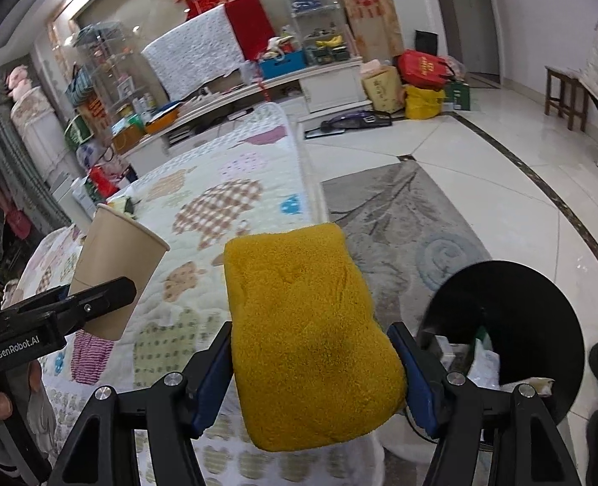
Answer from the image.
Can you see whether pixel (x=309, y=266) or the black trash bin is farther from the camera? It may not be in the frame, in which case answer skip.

the black trash bin

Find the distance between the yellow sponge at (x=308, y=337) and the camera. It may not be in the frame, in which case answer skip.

around 0.092 meters

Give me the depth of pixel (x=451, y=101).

around 1.486 meters

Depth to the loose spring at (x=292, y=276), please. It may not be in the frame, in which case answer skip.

skip

